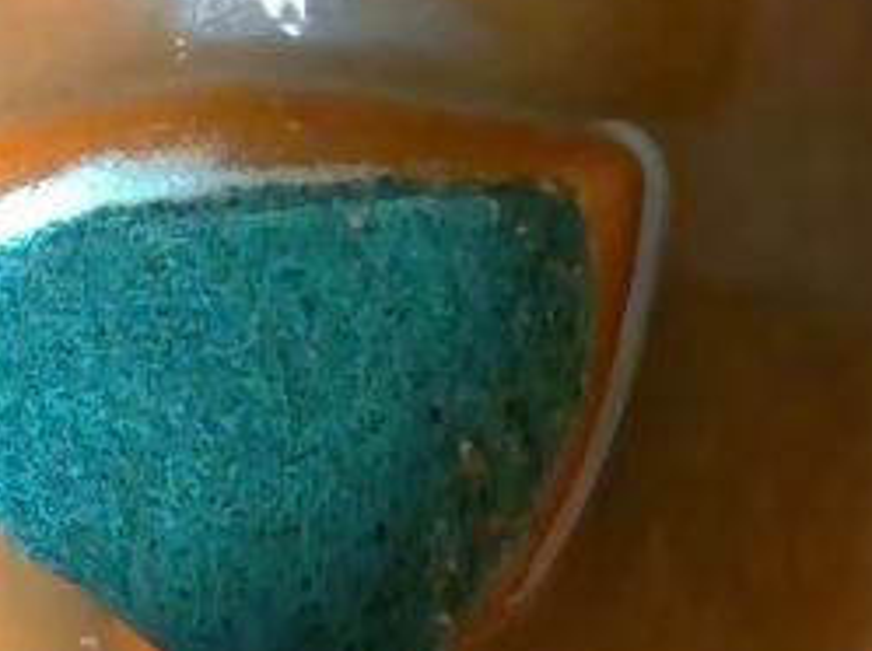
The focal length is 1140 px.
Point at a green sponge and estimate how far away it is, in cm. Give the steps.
Position in the image: (239, 386)
Edges: (66, 576), (445, 184)
Span in the image = √((445 − 66)² + (576 − 184)²) = 545 px
True span ≈ 3.5 cm
Distance from the camera = focal length × true span ÷ span in the image = 1140 × 3.5 ÷ 545 = 7.3 cm
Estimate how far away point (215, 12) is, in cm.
8.1
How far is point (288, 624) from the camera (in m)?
0.07
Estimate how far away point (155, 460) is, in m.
0.07
